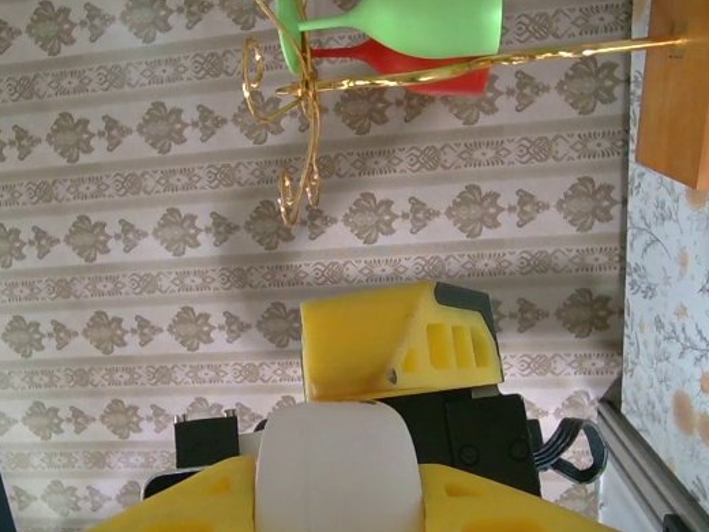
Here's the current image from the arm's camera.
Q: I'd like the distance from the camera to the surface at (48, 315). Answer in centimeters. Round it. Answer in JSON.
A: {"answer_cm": 79}
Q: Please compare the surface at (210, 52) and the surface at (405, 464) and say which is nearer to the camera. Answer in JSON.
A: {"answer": "surface at (405, 464)"}
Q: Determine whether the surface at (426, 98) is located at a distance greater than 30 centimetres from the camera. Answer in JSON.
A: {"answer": true}
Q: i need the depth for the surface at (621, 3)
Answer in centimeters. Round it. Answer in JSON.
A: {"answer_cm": 63}
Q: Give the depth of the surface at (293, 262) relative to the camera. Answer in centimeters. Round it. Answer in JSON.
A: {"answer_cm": 73}
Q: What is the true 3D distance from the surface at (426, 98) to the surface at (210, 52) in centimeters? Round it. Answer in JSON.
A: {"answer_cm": 28}
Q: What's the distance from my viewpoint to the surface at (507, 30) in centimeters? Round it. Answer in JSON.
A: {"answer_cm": 65}
